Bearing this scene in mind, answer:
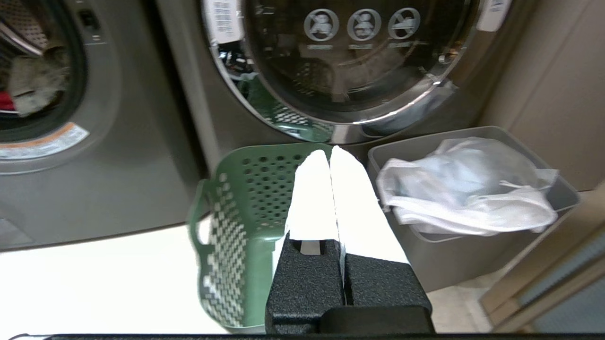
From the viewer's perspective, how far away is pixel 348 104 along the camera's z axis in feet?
2.078

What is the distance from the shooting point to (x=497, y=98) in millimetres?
721

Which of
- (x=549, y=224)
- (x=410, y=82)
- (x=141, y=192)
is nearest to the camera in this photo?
(x=549, y=224)

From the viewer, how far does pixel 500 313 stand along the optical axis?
676mm

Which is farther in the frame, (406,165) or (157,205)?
(157,205)

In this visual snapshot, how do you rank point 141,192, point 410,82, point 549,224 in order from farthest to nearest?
point 141,192 > point 410,82 > point 549,224

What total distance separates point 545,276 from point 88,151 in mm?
952

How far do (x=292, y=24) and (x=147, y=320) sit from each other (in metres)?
0.723

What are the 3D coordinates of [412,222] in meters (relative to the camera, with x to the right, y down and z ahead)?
(0.193, 0.092, 0.545)

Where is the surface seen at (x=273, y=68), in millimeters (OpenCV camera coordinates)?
(-57, -187, 557)

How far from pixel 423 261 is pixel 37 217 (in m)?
0.918

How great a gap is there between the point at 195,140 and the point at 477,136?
0.682m

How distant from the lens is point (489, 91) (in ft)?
2.282

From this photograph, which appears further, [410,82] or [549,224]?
[410,82]

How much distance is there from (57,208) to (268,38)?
67.1 centimetres

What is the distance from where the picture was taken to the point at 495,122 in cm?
74.8

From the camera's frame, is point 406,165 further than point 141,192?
No

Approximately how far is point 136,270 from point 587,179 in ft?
4.306

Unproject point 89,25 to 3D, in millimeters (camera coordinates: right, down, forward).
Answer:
(-370, -250, 519)

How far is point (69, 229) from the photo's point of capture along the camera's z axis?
0.804 meters

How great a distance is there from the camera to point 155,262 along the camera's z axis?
81.4 centimetres

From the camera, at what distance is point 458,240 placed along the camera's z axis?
551 mm

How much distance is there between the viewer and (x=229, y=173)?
673 millimetres
